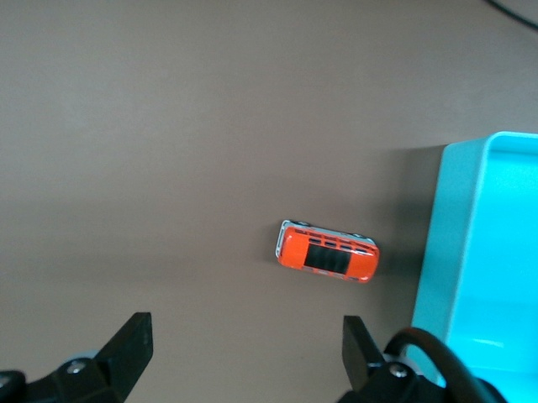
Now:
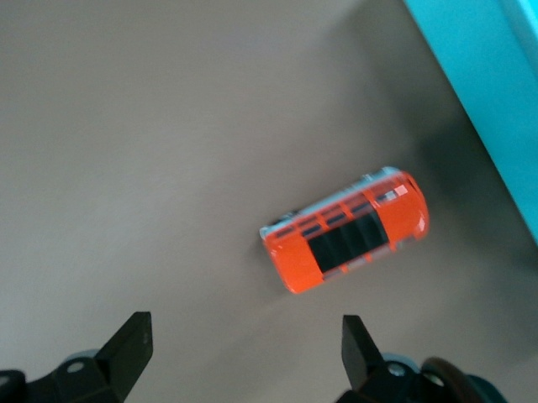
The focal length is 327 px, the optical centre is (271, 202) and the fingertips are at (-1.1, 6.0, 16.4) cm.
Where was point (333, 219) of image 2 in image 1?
[328, 243]
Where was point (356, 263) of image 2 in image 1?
[323, 271]
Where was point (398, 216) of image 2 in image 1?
[359, 265]
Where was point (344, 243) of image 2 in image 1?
[325, 258]
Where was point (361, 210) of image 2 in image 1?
[344, 249]
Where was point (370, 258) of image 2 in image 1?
[331, 274]
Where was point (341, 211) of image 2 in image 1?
[335, 242]
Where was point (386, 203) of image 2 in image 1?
[358, 255]
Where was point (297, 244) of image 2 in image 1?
[303, 241]
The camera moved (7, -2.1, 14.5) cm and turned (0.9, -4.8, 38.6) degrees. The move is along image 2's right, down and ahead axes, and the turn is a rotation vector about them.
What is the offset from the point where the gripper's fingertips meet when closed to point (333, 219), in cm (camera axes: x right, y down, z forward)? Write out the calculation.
Same point in image 1: (328, 243)
Lens distortion: small
With the camera's turn undone = (328, 243) rotated by (-0.9, 4.8, -38.6) degrees = (370, 194)
Disparity in x = 370 − 333 = 37 px
Pixels from centre = 370 − 271 = 99 px
Depth = (focal length × move right − pixels from centre × move ahead) ÷ disparity = (327 × 7 − 99 × 14.5) ÷ 37 = (2289 − 1435.5) ÷ 37 = 853.5 ÷ 37 = 23.1 cm
Right of the camera = (x − centre x) × depth ÷ focal length = (333 − 271) × 23.1 ÷ 327 = 4.4 cm
Down from the camera = (y − centre y) × depth ÷ focal length = (219 − 202) × 23.1 ÷ 327 = 1.2 cm
Offset = (right, down, depth) − fingertips = (4.4, 1.2, 23.1) − (-1.1, 6.0, 16.4) = (5.5, -4.8, 6.7) cm
Between the fingers? no
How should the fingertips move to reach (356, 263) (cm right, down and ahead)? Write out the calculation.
Same point in image 1: (323, 271)
Lens distortion: small
With the camera's turn undone = (323, 271) rotated by (-0.9, 4.8, -38.6) degrees = (384, 220)
Disparity in y = 220 − 263 = -43 px
Pixels from centre = 220 − 202 = 18 px
Depth = (focal length × move down − pixels from centre × move ahead) ÷ disparity = (327 × (-2.1) − 18 × 14.5) ÷ (-43) = (-686.7 − 261) ÷ (-43) = -947.7 ÷ (-43) = 22.0 cm
Right of the camera = (x − centre x) × depth ÷ focal length = (356 − 271) × 22.0 ÷ 327 = 5.7 cm
Down from the camera = (y − centre y) × depth ÷ focal length = (263 − 202) × 22.0 ÷ 327 = 4.1 cm
Offset = (right, down, depth) − fingertips = (5.7, 4.1, 22.0) − (-1.1, 6.0, 16.4) = (6.8, -1.9, 5.6) cm
Between the fingers? no
